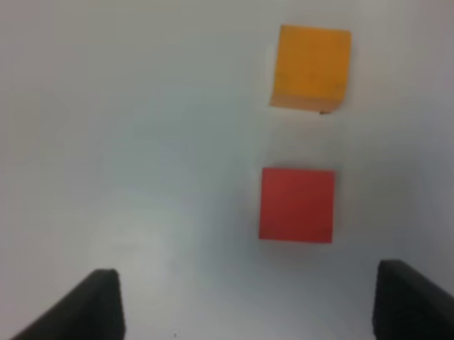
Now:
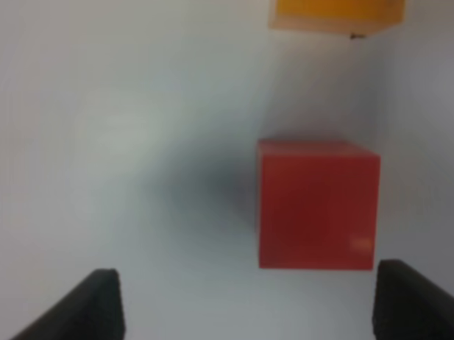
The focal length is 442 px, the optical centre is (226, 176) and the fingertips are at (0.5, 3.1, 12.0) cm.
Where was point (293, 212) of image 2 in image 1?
[281, 203]
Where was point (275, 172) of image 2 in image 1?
[270, 180]
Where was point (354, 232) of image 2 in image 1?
[319, 218]
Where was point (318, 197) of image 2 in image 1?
[297, 195]
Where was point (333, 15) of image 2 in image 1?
[303, 94]
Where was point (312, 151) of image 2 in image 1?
[293, 170]
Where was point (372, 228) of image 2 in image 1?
[330, 215]
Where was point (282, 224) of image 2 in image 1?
[274, 210]
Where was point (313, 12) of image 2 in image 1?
[291, 92]
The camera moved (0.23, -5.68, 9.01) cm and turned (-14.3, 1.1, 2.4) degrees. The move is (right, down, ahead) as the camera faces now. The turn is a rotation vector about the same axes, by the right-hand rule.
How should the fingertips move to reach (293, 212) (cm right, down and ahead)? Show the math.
Same point in image 1: (281, 203)
Lens distortion: small
Without the rotation = (281, 203) rotated by (14.3, -1.1, -2.4) degrees = (272, 90)
Disparity in y = 90 - 212 = -122 px
Pixels from centre = 90 - 176 = -86 px
Depth = (focal length · move down - pixels from centre · move ahead) / disparity = (442 · (-5.68) - (-86) · 9.01) / (-122) = (-2510.56 - (-774.86)) / (-122) = -1735.7 / (-122) = 14.2 cm
Right of the camera = (x - centre x) · depth / focal length = (293 - 226) · 14.2 / 442 = 2.2 cm
Down from the camera = (y - centre y) · depth / focal length = (212 - 176) · 14.2 / 442 = 1.2 cm
From the fingertips = (right, down, depth) - fingertips = (2.2, 1.2, 14.2) - (0.5, 3.1, 12.0) = (1.7, -1.9, 2.2) cm
Would closing now pinch that exact spot? no
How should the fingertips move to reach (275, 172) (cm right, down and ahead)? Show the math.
Same point in image 1: (270, 180)
Lens distortion: small
Without the rotation = (270, 180) rotated by (14.3, -1.1, -2.4) degrees = (260, 66)
Disparity in y = 66 - 172 = -106 px
Pixels from centre = 66 - 176 = -110 px
Depth = (focal length · move down - pixels from centre · move ahead) / disparity = (442 · (-5.68) - (-110) · 9.01) / (-106) = (-2510.56 - (-991.1)) / (-106) = -1519.46 / (-106) = 14.3 cm
Right of the camera = (x - centre x) · depth / focal length = (275 - 226) · 14.3 / 442 = 1.6 cm
Down from the camera = (y - centre y) · depth / focal length = (172 - 176) · 14.3 / 442 = -0.1 cm
From the fingertips = (right, down, depth) - fingertips = (1.6, -0.1, 14.3) - (0.5, 3.1, 12.0) = (1.1, -3.2, 2.3) cm
Would closing now pinch that exact spot? no
